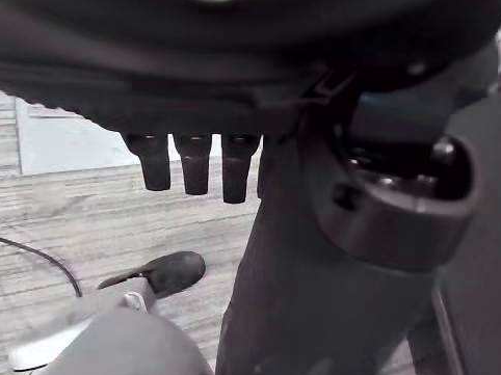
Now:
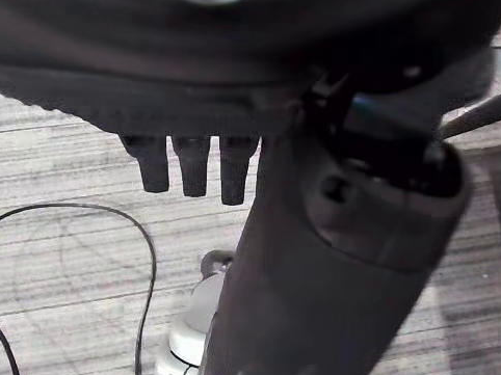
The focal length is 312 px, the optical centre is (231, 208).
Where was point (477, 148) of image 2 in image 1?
out of view
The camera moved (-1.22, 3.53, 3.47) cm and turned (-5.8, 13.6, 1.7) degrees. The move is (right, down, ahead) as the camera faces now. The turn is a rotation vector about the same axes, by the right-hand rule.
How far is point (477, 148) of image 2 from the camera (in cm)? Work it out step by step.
Same point in image 1: out of view, so can't triangulate
Depth ≈ 58.7 cm
